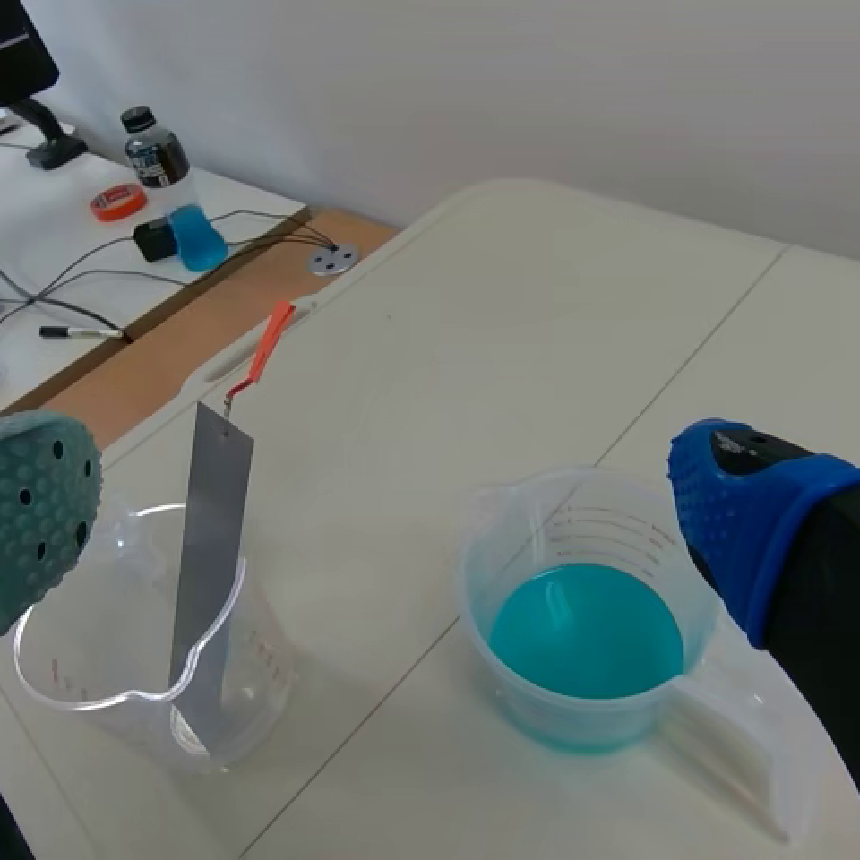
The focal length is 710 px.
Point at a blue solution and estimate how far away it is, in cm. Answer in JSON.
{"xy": [201, 249], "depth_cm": 100.1}
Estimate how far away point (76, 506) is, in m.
0.107
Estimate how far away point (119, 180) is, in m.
1.276
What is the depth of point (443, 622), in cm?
33.6
